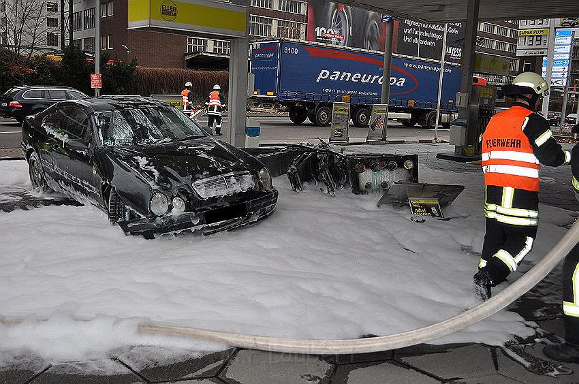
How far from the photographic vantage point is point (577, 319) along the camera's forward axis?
11.6 feet

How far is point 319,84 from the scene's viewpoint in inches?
1114

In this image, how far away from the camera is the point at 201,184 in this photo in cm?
562

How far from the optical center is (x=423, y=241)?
240 inches

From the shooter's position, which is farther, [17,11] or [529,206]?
[17,11]

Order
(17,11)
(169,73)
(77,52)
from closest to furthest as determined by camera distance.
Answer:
(77,52) → (17,11) → (169,73)

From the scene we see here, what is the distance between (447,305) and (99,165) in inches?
154

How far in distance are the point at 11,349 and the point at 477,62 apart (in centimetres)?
1446

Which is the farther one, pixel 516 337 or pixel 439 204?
pixel 439 204

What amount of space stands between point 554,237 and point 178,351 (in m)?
4.97

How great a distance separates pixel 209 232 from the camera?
571cm

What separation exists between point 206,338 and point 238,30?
7.99 m

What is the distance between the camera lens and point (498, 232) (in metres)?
4.51

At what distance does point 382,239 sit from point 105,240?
292 cm

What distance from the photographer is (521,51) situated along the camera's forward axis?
1823 inches

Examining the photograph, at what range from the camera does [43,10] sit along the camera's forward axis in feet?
159

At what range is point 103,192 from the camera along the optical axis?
19.5 feet

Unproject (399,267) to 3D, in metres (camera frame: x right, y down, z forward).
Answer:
(1.03, 0.70, 5.16)

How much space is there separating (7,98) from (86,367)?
67.1 ft

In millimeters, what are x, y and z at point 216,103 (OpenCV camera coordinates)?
(-2504, -3040, 18875)

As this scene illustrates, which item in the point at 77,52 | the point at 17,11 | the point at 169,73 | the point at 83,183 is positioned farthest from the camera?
the point at 169,73

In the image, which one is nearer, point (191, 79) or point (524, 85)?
point (524, 85)

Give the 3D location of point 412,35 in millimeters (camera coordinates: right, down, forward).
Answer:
(15510, -19807, 69625)
